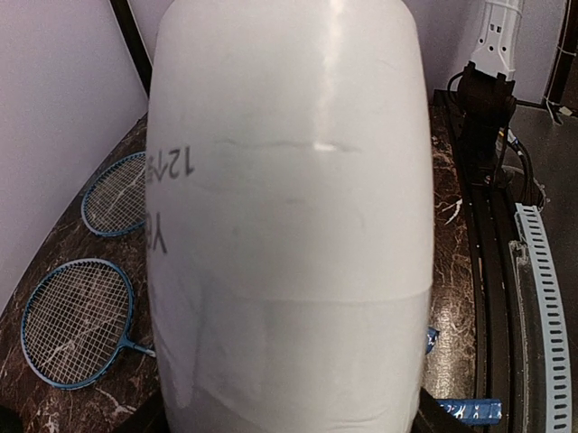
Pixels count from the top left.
Camera-to-spot at <119, 229> range (centimeters)? Number only.
46
Camera-to-spot at <340, 179> range (centimeters)? Number only.
5
Camera-to-spot at <126, 375> range (centimeters)? Number only.
30
Camera-to-spot at <479, 138> range (centimeters)? Number only.
40
Camera-to-spot at <91, 394> range (centimeters)? Number only.
28
Camera-to-spot at <366, 167> range (centimeters)? Number only.
5
